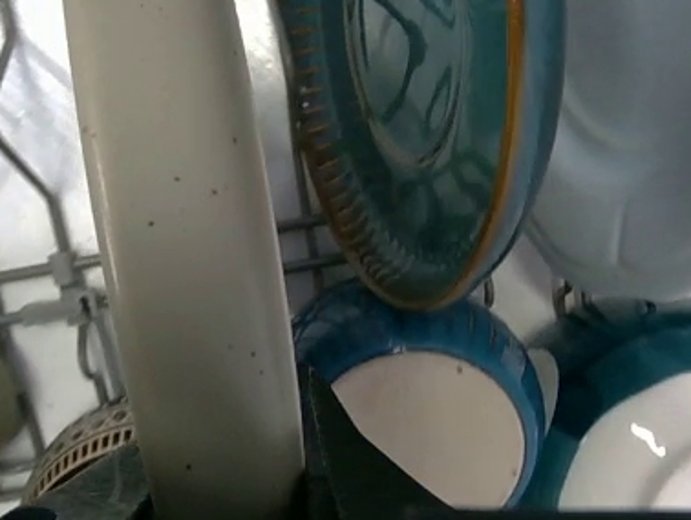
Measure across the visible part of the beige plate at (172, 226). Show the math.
Actual size ≈ 1.9 cm
Edge pixels: (102, 256), (275, 225)
Size in the image = √((275 - 102)² + (256 - 225)²) = 176 px
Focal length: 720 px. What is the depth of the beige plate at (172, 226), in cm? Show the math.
Distance from the camera = focal length × actual size / size in the image = 720 × 1.9 / 176 = 7.8 cm
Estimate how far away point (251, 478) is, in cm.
8.2
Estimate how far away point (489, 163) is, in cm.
13.4
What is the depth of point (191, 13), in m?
0.076
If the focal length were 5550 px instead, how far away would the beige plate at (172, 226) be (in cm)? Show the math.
Distance from the camera = focal length × actual size / size in the image = 5550 × 1.9 / 176 = 59.9 cm
